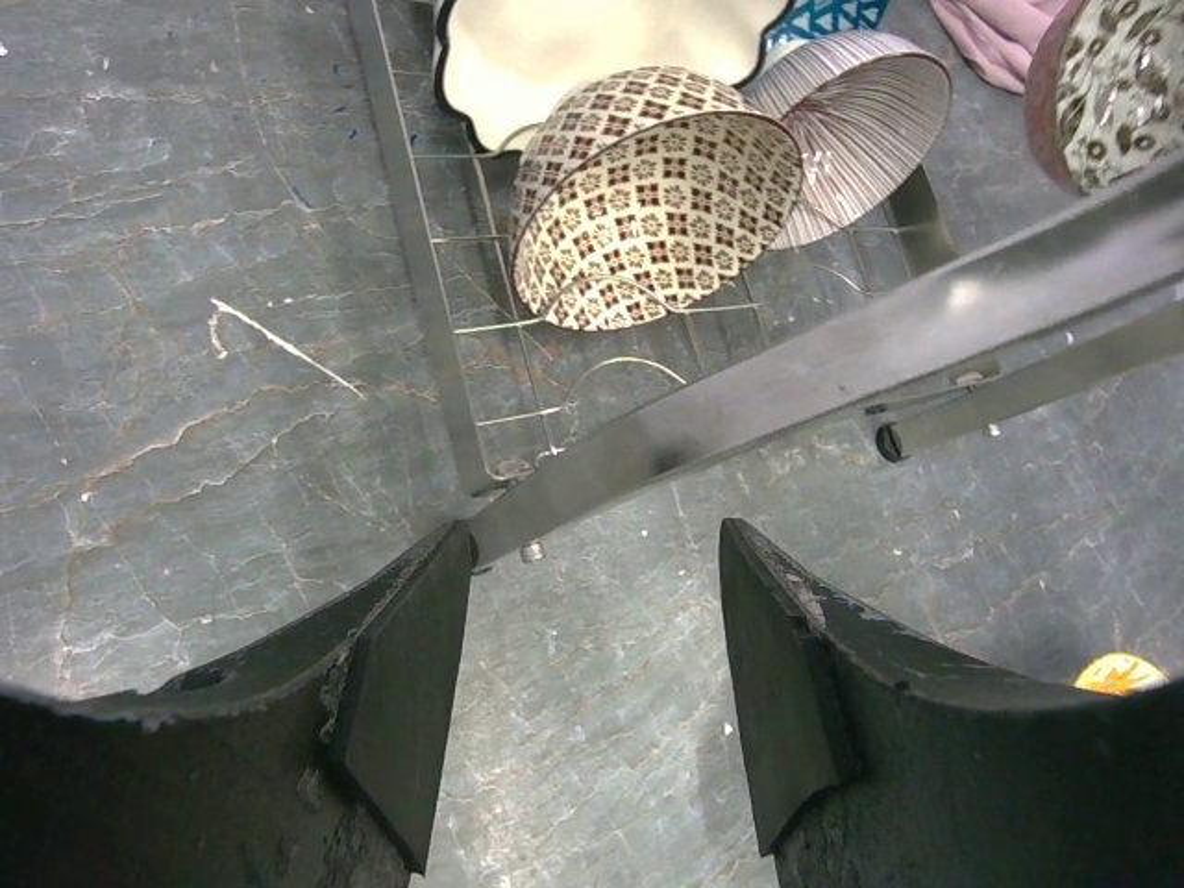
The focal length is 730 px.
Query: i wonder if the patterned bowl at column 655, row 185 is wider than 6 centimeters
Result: yes
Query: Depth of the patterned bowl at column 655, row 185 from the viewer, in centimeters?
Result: 29.9 centimeters
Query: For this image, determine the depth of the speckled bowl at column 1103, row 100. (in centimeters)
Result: 31.6 centimeters
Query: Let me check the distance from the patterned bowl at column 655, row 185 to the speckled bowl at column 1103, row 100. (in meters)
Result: 0.205 meters
